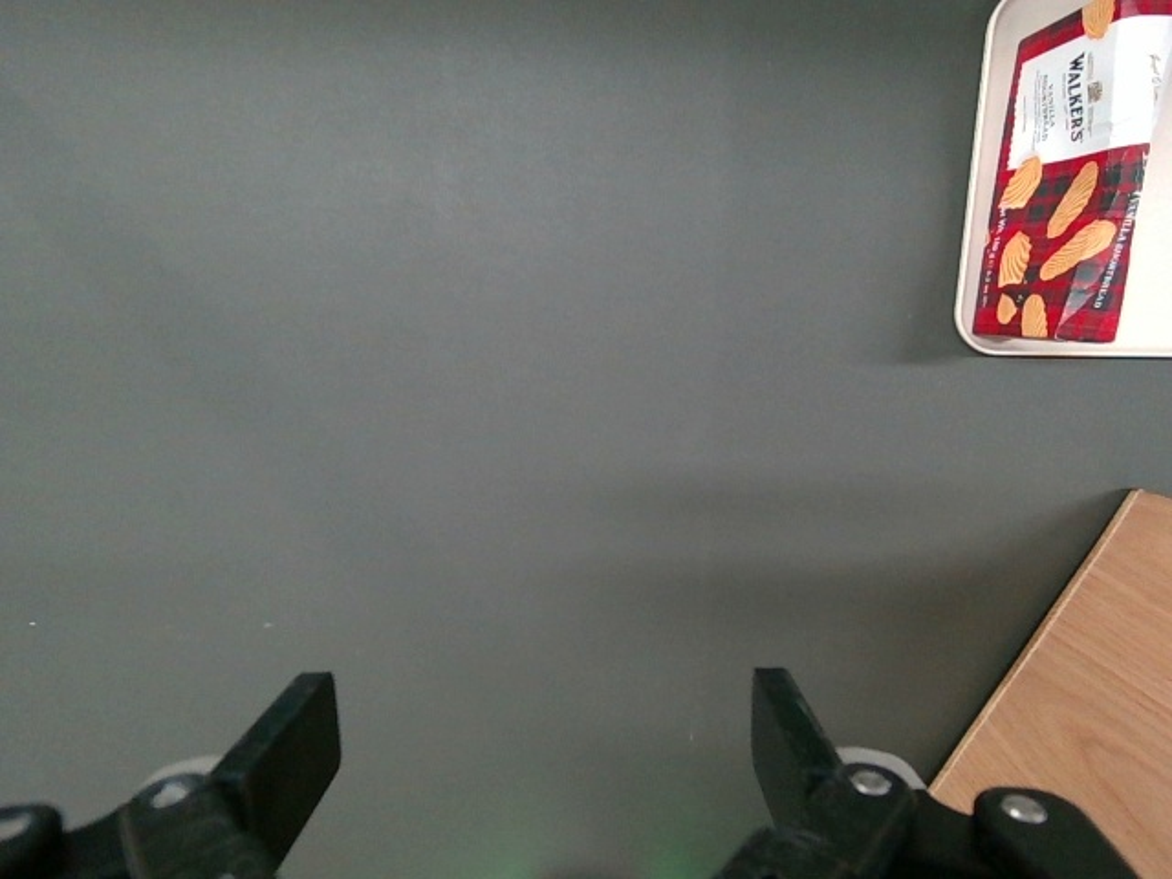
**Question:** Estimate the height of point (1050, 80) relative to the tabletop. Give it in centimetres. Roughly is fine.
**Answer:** 4 cm.

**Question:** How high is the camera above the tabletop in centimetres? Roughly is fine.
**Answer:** 57 cm.

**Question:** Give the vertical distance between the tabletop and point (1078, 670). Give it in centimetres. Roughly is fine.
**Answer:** 7 cm.

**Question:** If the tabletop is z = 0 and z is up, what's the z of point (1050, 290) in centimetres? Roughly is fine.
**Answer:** 8 cm.

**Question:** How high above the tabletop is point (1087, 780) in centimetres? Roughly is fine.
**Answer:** 13 cm.

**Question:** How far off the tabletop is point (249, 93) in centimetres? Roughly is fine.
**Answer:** 0 cm.

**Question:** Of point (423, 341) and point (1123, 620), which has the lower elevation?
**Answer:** Point (423, 341).

